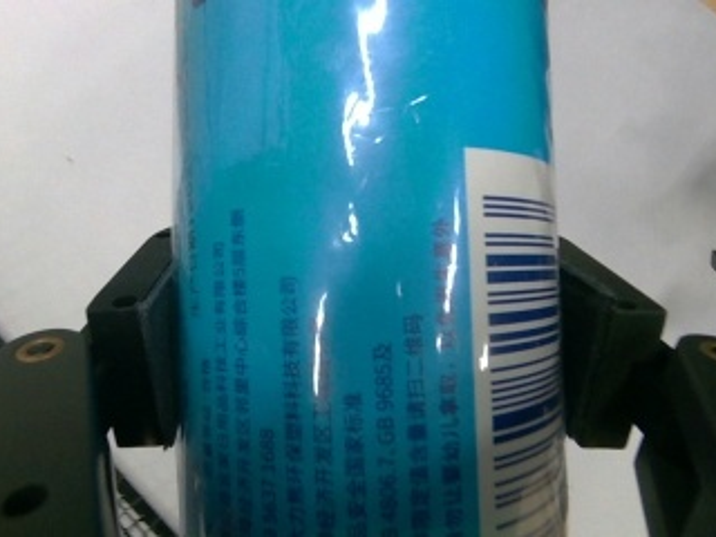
What's the length of the vector from the spot at 401,502 to the spot at 92,151?
A: 57 mm B: 266 mm C: 124 mm D: 572 mm
Answer: B
Quick one: the spot at 92,151 nearer the lens than the spot at 468,39?
A: Yes B: No
Answer: B
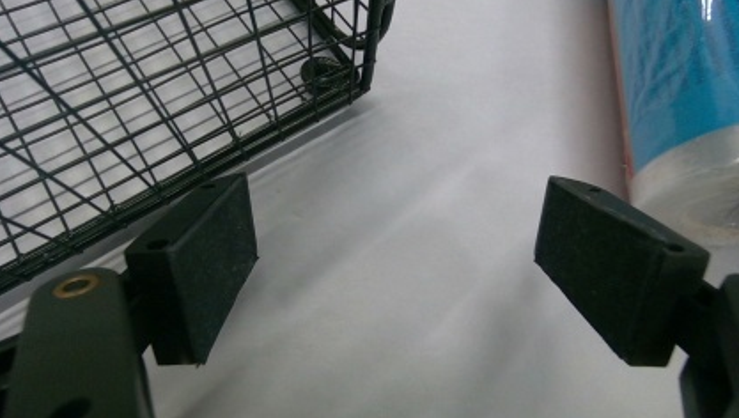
What's the length of the vector from the spot at 438,227 to the spot at 727,160?
A: 124 mm B: 23 mm C: 71 mm D: 41 mm
Answer: C
Quick one: the spot at 727,160 nearer the lens than the spot at 130,174?
A: No B: Yes
Answer: B
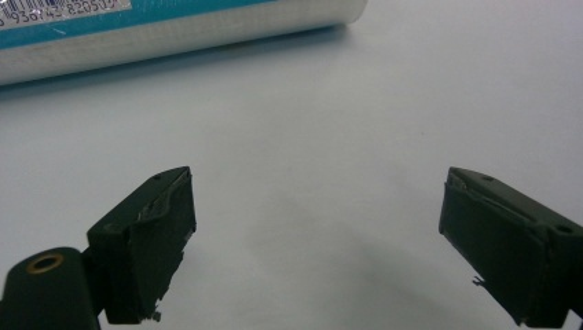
What's the length of the vector from the spot at 299,99 to the spot at 109,118?
A: 48 mm B: 101 mm C: 211 mm
Answer: B
Quick one: the spot at 149,297 nearer the lens than the spot at 109,118?
A: Yes B: No
Answer: A
